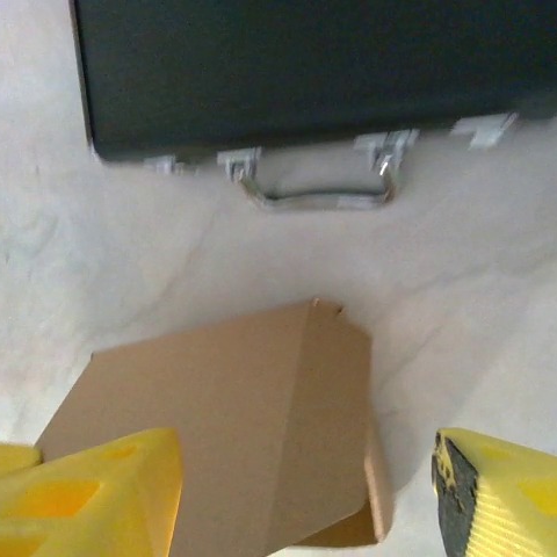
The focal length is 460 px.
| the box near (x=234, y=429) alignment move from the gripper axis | Left 0.034 m; down 0.095 m |
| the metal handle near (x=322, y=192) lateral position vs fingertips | Right 0.012 m |
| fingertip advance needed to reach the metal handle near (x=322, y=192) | 0.213 m |
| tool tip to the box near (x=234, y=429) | 0.143 m |
